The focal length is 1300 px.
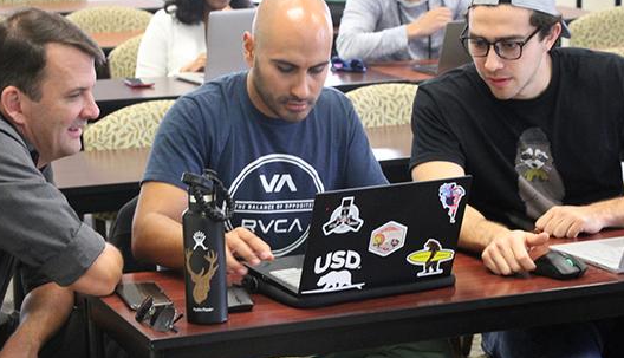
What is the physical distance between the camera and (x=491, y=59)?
265cm

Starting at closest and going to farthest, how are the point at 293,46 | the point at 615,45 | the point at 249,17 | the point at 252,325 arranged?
the point at 252,325 → the point at 293,46 → the point at 249,17 → the point at 615,45

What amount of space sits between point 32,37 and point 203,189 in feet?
1.63

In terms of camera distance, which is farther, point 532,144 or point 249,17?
point 249,17

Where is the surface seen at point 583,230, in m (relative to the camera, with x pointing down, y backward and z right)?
(0.10, -2.57, 0.54)

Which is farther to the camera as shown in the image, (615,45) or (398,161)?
(615,45)

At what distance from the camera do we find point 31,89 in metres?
2.29

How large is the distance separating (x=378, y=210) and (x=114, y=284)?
486 millimetres

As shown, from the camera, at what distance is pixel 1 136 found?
217 centimetres

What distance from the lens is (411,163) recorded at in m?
2.74

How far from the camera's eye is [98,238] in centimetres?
224

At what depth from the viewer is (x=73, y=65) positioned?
232 cm

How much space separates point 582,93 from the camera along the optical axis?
275cm

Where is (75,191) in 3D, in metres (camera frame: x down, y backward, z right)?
(0.03, -3.02, -0.55)

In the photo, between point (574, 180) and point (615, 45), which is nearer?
point (574, 180)

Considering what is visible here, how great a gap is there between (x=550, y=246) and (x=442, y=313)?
40 cm

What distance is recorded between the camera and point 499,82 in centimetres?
269

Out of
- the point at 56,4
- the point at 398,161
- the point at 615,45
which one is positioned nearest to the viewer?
the point at 398,161

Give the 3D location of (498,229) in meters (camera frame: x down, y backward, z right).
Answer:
(0.10, -2.48, 0.35)

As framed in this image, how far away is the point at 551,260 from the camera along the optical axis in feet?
7.61

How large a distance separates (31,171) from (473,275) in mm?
803

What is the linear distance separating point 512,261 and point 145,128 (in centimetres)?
142

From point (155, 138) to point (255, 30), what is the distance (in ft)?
0.95
